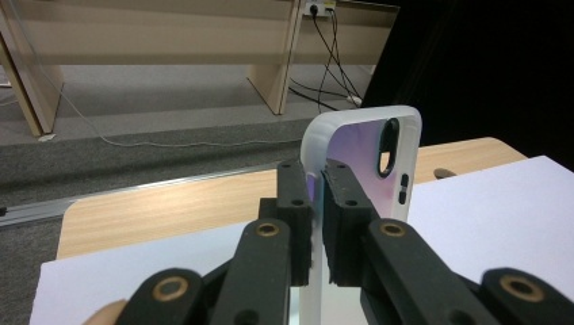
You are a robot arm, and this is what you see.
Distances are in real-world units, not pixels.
straight-line distance pixel (14, 220) to pixel (50, 282): 40 inches.
pixel (243, 184)/pixel (184, 29) farther from lens: Pixel (184, 29).
pixel (50, 282) distance from viewpoint: 10 inches.
farther of pixel (534, 262) and pixel (14, 220): Pixel (14, 220).
depth to pixel (562, 123): 36 inches.
depth at pixel (110, 121): 56 inches.
